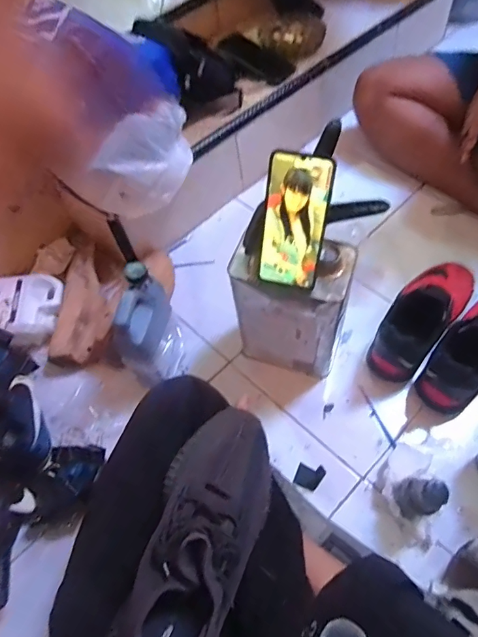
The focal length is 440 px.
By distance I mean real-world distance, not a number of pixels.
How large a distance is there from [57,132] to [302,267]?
1.736 feet

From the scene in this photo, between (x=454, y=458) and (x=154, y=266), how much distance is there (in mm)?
639

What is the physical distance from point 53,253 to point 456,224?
83.6 cm

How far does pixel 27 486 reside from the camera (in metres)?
0.650

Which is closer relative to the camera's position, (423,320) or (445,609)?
(445,609)

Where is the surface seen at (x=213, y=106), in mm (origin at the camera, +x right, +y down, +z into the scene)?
(-48, -417, 898)

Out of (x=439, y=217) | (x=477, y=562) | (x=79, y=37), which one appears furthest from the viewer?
(x=439, y=217)

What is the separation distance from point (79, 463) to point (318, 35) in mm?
999

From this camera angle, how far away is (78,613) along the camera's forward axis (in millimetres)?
480

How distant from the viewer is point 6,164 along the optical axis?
79.8 cm

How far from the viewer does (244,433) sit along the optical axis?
503 millimetres

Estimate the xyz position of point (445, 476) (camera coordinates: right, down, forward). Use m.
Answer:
(0.318, 0.243, 0.651)

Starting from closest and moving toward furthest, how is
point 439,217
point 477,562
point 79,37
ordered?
1. point 477,562
2. point 79,37
3. point 439,217

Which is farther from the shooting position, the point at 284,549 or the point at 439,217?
the point at 439,217

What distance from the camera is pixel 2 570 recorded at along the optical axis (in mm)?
609

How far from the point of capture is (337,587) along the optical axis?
516 millimetres

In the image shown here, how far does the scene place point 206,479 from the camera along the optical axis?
46.5cm

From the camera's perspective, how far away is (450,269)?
79.7cm

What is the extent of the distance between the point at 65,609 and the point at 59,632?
22mm

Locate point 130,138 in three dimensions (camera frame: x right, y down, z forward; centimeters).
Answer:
(-17.0, -28.6, 73.2)

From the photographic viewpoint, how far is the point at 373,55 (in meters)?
1.076

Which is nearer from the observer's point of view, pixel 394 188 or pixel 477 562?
pixel 477 562

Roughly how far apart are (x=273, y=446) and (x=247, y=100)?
0.693 meters
